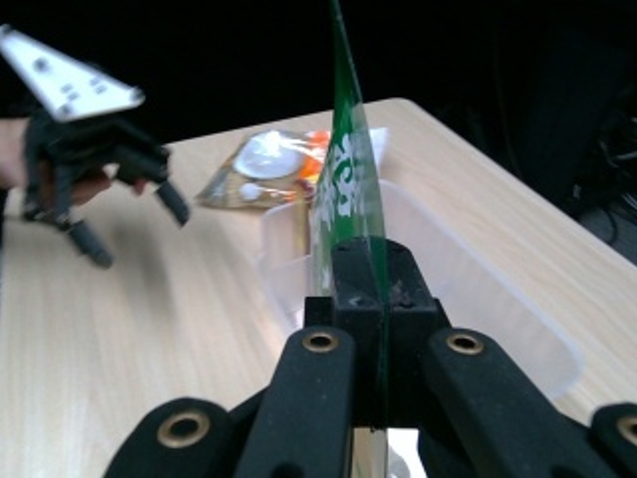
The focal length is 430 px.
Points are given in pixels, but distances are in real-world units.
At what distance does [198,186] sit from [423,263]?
11.89 inches

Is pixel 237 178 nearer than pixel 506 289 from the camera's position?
No

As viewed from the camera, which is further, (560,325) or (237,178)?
(237,178)

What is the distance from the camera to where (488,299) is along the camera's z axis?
334 mm

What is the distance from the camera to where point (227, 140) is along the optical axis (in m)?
0.628

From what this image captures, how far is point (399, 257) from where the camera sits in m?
0.096

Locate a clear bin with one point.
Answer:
[488, 289]

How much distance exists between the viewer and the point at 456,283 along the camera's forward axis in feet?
1.183

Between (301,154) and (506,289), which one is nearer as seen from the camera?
(506,289)

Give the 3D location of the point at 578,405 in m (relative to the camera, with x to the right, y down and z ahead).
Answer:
(0.209, 0.134, 0.343)

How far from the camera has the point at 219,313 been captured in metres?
0.403

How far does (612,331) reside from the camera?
0.396 metres

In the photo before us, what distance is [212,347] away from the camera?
376 mm

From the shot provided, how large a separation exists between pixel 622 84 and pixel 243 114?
105.4cm

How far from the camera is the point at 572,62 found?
4.176 feet

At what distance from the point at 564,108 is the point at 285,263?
132.6 cm

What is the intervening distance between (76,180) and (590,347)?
47.7 centimetres

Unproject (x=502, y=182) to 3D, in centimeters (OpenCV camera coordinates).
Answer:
(24.4, -7.5, 56.9)
